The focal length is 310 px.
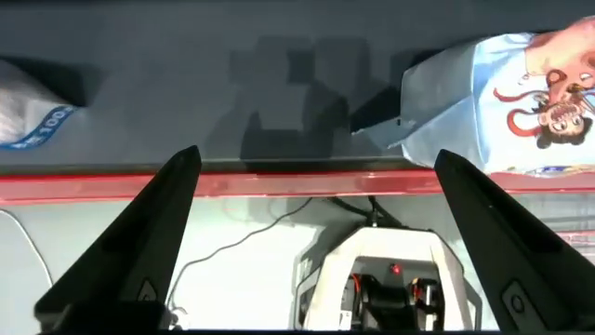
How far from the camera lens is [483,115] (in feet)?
0.43

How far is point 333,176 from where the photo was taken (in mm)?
241

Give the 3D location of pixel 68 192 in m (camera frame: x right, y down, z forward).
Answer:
(-0.191, 0.013, 0.254)

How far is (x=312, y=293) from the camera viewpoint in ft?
3.38

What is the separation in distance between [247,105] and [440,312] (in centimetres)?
106.5

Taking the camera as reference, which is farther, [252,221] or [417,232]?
[252,221]

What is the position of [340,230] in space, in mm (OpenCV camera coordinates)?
(176, 214, 1201)

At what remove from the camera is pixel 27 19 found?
0.798 feet

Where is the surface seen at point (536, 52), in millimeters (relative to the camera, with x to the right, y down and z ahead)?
(105, -54, 131)

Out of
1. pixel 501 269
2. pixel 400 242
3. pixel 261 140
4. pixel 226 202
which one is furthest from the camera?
pixel 226 202

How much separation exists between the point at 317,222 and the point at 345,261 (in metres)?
0.26

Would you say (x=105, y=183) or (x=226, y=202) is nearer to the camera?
(x=105, y=183)

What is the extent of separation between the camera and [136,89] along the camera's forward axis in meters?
0.24

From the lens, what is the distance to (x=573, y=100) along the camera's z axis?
131 millimetres

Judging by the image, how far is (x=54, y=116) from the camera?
9.02 inches

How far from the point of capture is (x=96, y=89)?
24.1 centimetres

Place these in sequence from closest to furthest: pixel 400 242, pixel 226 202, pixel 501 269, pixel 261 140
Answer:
pixel 501 269 → pixel 261 140 → pixel 400 242 → pixel 226 202

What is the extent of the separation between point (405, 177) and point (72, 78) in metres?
0.28

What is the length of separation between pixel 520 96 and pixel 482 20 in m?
0.15

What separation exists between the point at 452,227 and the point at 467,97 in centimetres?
117.7

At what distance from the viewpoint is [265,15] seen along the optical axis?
0.24 meters

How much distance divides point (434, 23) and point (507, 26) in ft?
0.19

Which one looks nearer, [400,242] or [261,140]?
[261,140]
